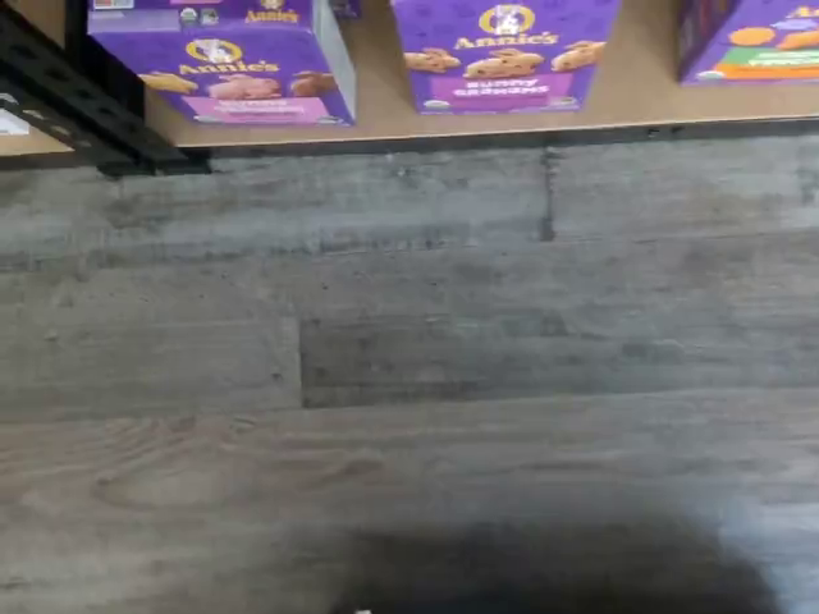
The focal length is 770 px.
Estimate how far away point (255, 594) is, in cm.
70.2
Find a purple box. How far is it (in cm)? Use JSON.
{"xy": [481, 56], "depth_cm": 53.7}
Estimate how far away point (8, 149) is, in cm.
68.2
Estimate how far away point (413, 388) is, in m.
0.706
